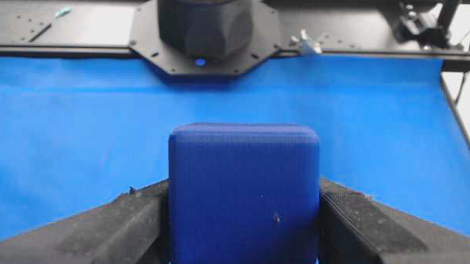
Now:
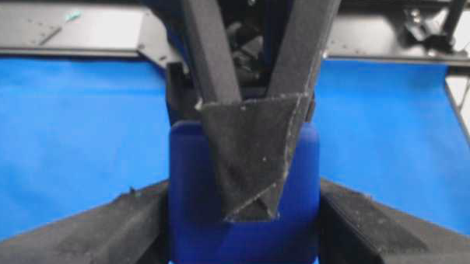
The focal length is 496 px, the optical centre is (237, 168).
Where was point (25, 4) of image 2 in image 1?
[14, 0]
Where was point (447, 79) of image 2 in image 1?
[443, 73]
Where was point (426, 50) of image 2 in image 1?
[422, 45]
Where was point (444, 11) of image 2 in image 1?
[440, 4]
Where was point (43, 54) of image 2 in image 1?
[33, 52]
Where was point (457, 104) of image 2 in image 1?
[453, 98]
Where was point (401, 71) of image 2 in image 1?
[396, 66]
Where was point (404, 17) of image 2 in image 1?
[399, 11]
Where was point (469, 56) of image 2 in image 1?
[465, 50]
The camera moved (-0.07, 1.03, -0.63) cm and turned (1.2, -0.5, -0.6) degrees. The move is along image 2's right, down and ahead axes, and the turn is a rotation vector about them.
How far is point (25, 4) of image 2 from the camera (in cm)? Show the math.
Match in image 1: (14, 0)
Lens distortion: small
Without the rotation = (14, 0) rotated by (-1.2, 0.5, 0.6) degrees = (22, 10)
Parallax in y = 10 − 4 = 6 px, too small to triangulate
Estimated depth ≈ 74.3 cm
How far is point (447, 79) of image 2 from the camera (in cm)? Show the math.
Match in image 1: (443, 73)
Lens distortion: small
Without the rotation = (443, 73) rotated by (-1.2, 0.5, 0.6) degrees = (448, 86)
Parallax in y = 86 − 79 = 7 px, too small to triangulate
Estimated depth ≈ 66.7 cm
